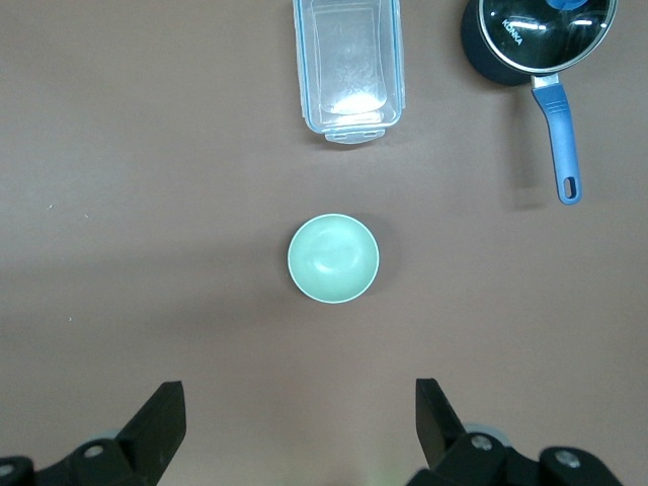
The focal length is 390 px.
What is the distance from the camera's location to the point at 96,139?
0.603 m

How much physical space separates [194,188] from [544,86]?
51.4 centimetres

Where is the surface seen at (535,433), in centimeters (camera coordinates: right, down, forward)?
(35.4, 32.1, 65.8)

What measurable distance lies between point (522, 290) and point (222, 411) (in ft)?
1.759

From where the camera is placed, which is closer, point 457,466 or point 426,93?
point 457,466

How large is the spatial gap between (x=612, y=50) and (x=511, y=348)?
0.475m

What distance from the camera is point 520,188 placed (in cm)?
60.2

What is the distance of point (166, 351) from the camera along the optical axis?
65.0cm

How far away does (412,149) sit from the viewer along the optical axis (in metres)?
0.598

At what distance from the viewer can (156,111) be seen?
23.46 inches

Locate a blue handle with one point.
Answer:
(560, 132)

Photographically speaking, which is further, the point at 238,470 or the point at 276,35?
the point at 238,470

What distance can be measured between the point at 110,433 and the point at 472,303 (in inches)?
25.57

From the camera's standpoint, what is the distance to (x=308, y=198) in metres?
0.613

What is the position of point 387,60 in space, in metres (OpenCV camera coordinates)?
(0.083, -0.251, 0.531)

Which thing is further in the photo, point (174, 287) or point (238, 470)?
point (238, 470)

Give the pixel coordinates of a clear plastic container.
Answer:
(347, 69)

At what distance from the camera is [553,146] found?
0.500m

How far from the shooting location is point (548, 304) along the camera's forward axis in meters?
0.626
